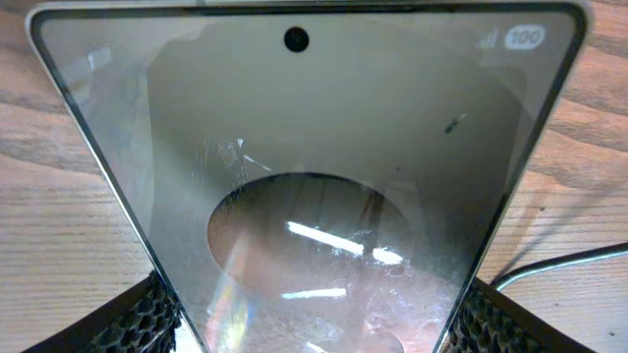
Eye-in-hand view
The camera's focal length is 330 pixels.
So how far away from us is the point at (337, 19) in this picture? 6.0 cm
Of the point at (450, 65) and the point at (304, 289), which one is farther from the camera? The point at (304, 289)
What's the camera's distance to the point at (463, 214)? 7.5 cm
Let me know the depth of the point at (281, 308). 9.0 cm
How far into the scene is the point at (460, 78), counting from the camera? 6.4 cm
